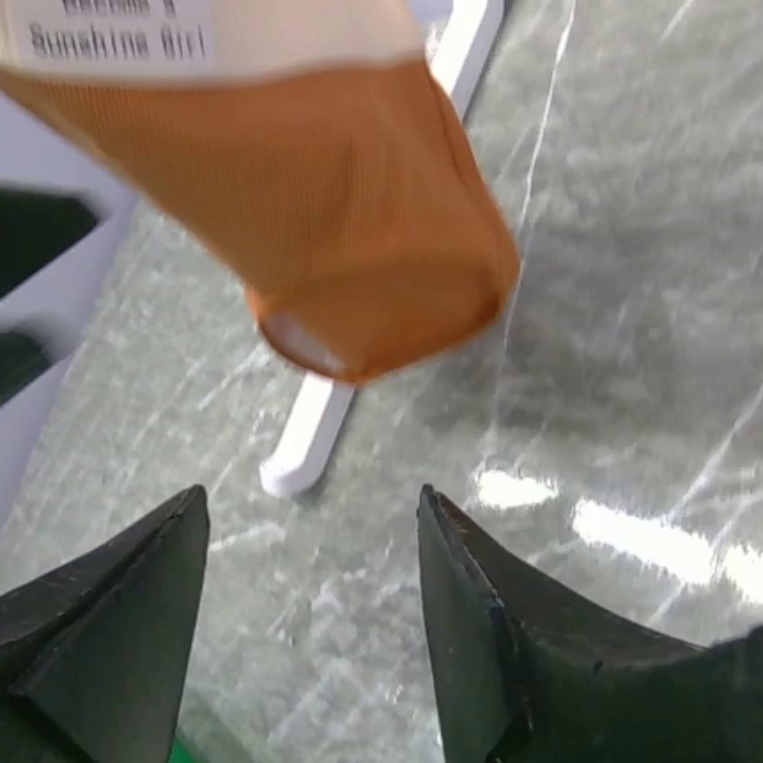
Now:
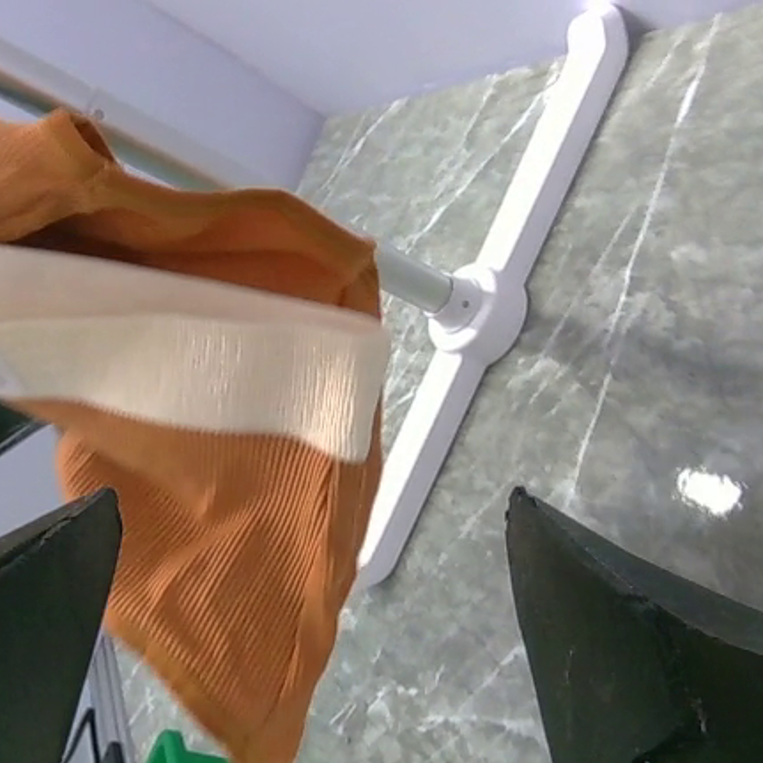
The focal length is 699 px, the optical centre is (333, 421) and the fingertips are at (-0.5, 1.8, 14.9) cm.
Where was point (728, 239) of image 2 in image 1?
[615, 139]
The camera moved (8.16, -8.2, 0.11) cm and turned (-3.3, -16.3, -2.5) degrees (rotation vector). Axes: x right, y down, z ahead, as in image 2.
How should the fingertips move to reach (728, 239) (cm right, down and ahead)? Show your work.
Match in image 1: (615, 139)
Lens distortion: small
With the camera's turn undone = (615, 139) rotated by (3.3, 16.3, 2.5) degrees = (915, 53)
Disparity in x = 915 − 728 = 187 px
Pixels from centre = 915 − 333 = 582 px
Depth = (focal length × move right − pixels from centre × move ahead) ÷ disparity = (699 × 8.16 − 582 × 0.11) ÷ 187 = (5703.84 − 64.02) ÷ 187 = 5639.82 ÷ 187 = 30.2 cm
Right of the camera ≈ 17.3 cm
Down from the camera ≈ -7.9 cm
From the fingertips = (right, down, depth) − fingertips = (17.3, -7.9, 30.2) − (-0.5, 1.8, 14.9) = (17.8, -9.7, 15.3) cm
Between the fingers? no
